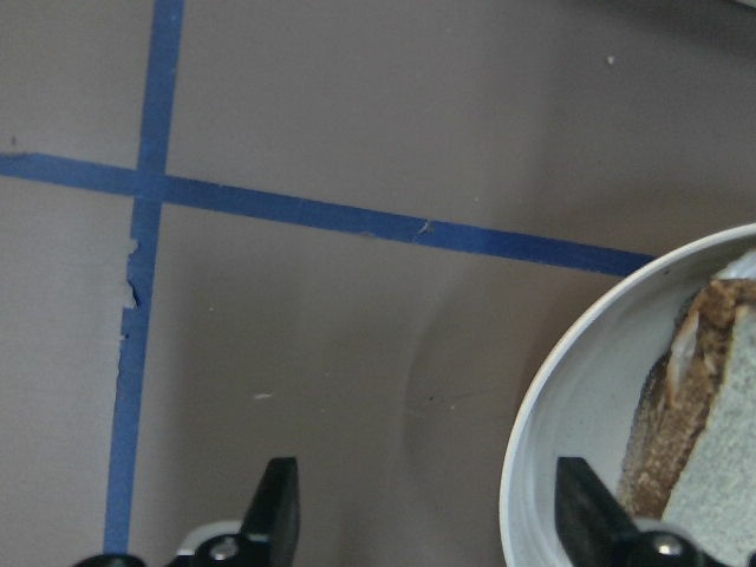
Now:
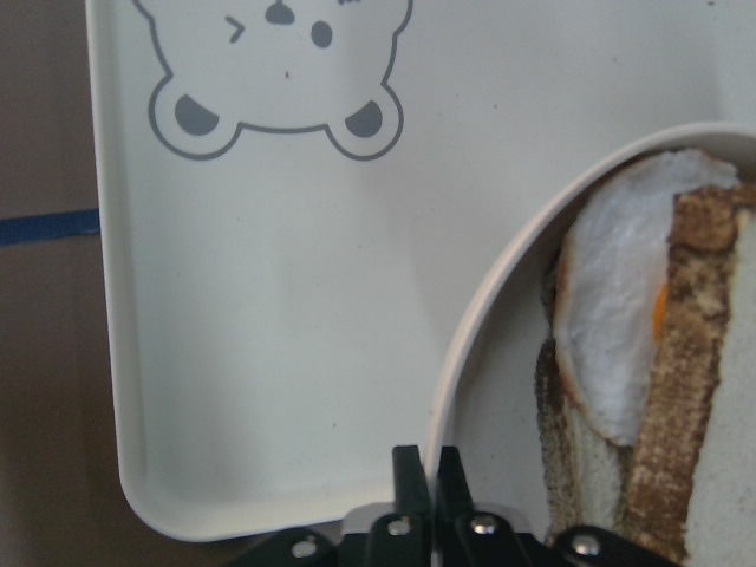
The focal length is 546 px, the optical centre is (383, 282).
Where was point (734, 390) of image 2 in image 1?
moved
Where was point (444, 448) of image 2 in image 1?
on the gripper
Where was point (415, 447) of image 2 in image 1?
on the gripper
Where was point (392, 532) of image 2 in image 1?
on the gripper
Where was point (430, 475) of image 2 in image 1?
on the gripper
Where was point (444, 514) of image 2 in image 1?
on the gripper
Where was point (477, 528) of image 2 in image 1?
on the gripper
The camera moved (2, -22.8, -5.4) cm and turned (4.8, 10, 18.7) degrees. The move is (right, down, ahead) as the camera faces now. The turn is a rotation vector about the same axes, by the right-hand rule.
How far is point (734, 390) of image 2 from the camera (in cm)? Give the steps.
Match in image 1: it moved, so can't triangulate
Depth by eye ≈ 16.5 cm
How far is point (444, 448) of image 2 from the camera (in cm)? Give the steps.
Match in image 1: it moves with the camera, so can't triangulate
Depth by eye ≈ 15.7 cm
